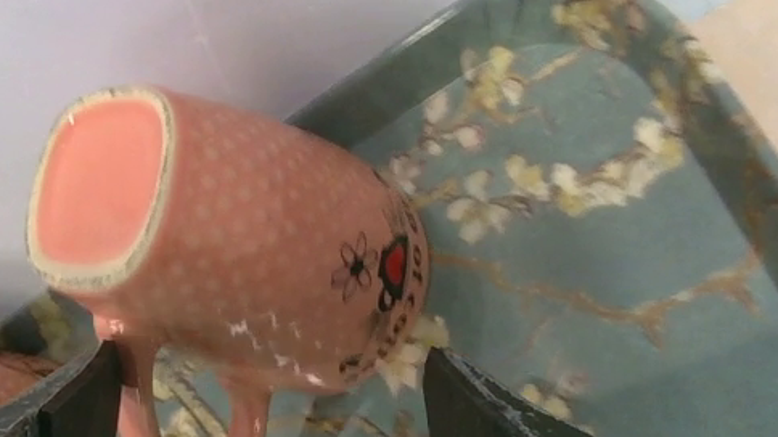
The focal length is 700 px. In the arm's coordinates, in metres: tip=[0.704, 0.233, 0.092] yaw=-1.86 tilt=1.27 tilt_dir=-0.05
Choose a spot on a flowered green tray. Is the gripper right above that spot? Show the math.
Flowered green tray: pixel (640, 280)
Going straight down, the gripper lands at: (274, 364)
Error right in the image ~ 0.065 m
Error up in the image ~ 0.020 m
Image right, in the arm's axes = (cos(yaw), sin(yaw)) = (cos(-1.86), sin(-1.86)) = (-0.285, -0.958)
Image up, in the arm's axes = (-sin(yaw), cos(yaw)) = (0.958, -0.285)
Move = error right * image right + error up * image up = 0.065 * (-0.285, -0.958) + 0.020 * (0.958, -0.285) = (0.001, -0.068) m
New position = tip + move = (0.704, 0.233) + (0.001, -0.068) = (0.705, 0.165) m
Distance to move = sqrt(0.001**2 + (-0.068)**2) = 0.068 m
Lined up (within 0.02 m)? 0.068 >= 0.02, so no
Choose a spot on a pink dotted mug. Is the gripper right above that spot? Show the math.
Pink dotted mug: pixel (230, 240)
Going straight down, the gripper lands at: (274, 364)
Error right in the image ~ 0.008 m (measured in the arm's xy plane; from this camera angle, the point appears left of the landing spot)
Error up in the image ~ 0.019 m
Image right, in the arm's axes = (cos(yaw), sin(yaw)) = (cos(-1.86), sin(-1.86)) = (-0.285, -0.958)
Image up, in the arm's axes = (-sin(yaw), cos(yaw)) = (0.958, -0.285)
Move = error right * image right + error up * image up = 0.008 * (-0.285, -0.958) + 0.019 * (0.958, -0.285) = (0.016, -0.013) m
New position = tip + move = (0.704, 0.233) + (0.016, -0.013) = (0.720, 0.220) m
Distance to move = sqrt(0.016**2 + (-0.013)**2) = 0.021 m
Lined up (within 0.02 m)? 0.021 >= 0.02, so no
